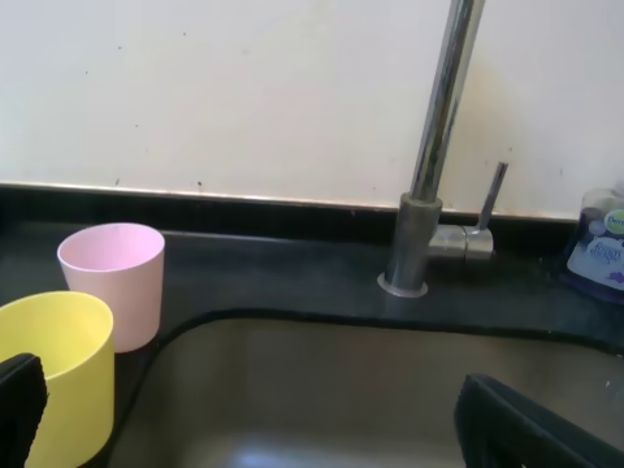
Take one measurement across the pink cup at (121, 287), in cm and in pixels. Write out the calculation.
Real span ~ 6.5 cm
Endpoints: (69, 287), (161, 287)
Span in pixels = 161 - 69 = 92 px
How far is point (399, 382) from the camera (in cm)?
34.2
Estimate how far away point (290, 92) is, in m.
0.452
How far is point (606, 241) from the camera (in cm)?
42.9
